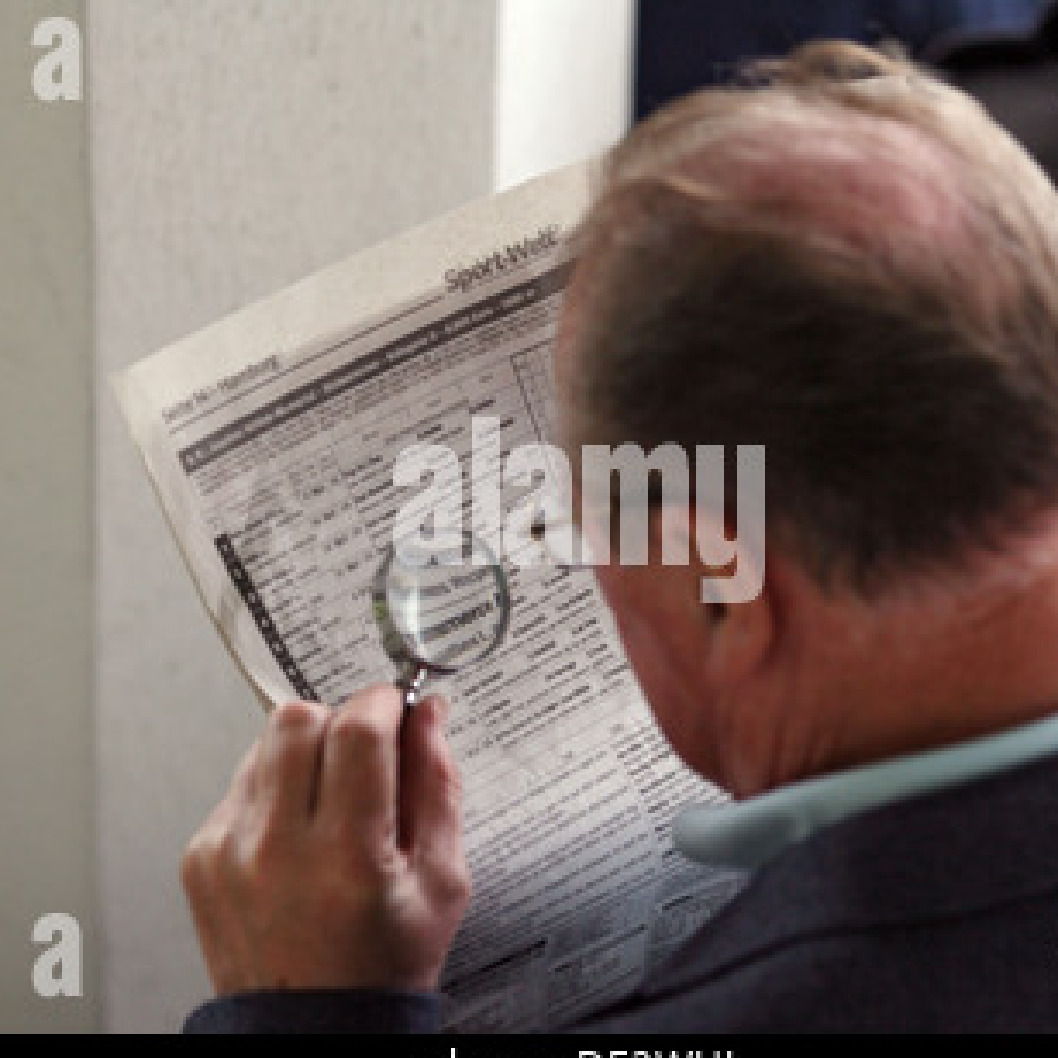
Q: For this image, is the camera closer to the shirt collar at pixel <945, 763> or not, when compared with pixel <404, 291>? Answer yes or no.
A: Yes
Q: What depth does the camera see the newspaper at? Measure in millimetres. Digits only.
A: 1045
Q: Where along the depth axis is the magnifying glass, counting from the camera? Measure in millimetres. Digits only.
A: 1049
